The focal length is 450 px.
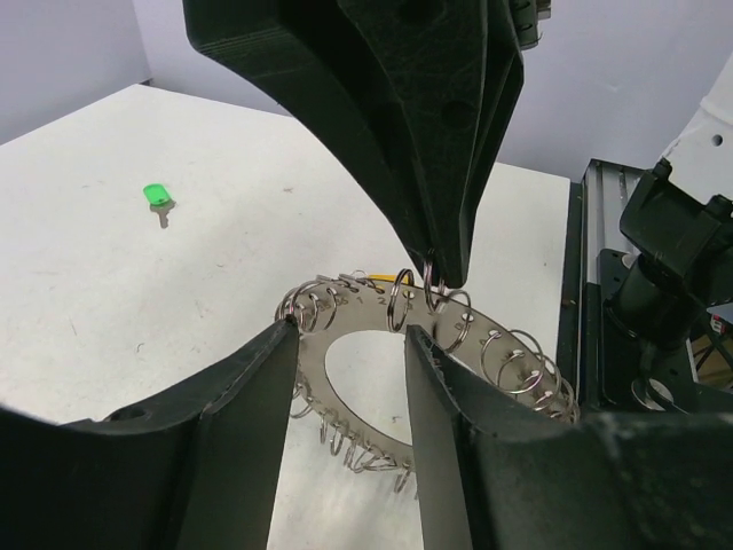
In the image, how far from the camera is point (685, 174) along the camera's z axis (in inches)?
11.57

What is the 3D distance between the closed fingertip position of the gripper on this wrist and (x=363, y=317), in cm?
0.8

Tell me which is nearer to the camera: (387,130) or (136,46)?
(387,130)

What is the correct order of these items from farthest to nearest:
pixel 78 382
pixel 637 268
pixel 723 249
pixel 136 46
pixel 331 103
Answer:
pixel 136 46 > pixel 637 268 > pixel 78 382 > pixel 723 249 > pixel 331 103

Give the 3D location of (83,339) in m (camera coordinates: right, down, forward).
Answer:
(-0.226, 0.048, 0.358)

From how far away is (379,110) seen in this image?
114mm

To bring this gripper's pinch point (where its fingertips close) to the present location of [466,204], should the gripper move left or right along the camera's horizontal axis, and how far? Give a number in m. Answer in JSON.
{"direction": "right", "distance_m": 0.038}

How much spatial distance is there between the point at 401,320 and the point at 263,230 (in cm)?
34.0

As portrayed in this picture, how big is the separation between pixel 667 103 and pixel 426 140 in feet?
1.909

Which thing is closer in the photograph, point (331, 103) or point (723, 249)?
point (331, 103)

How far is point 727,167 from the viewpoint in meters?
0.268

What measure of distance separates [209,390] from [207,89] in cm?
79.0

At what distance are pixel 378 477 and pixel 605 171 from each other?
20.83 inches

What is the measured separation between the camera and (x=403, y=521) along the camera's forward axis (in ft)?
0.896

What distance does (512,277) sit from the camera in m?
0.441

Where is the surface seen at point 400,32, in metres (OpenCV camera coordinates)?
(0.006, -0.044, 0.080)

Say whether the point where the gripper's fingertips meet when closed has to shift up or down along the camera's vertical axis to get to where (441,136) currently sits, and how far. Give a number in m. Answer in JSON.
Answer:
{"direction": "up", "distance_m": 0.052}

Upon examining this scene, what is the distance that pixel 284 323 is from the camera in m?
0.139

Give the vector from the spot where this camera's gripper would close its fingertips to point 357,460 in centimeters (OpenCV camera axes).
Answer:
(0.1, 10.2, 14.8)

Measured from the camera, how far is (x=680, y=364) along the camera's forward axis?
0.363m

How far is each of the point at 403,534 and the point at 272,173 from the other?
0.427 m

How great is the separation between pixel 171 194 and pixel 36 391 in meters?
0.261

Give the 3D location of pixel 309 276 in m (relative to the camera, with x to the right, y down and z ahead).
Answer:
(-0.051, -0.003, 0.427)

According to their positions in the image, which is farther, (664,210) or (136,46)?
(136,46)

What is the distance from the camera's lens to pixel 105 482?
4.6cm

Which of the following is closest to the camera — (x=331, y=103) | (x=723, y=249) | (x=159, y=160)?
(x=331, y=103)

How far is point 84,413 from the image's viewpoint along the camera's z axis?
313 millimetres
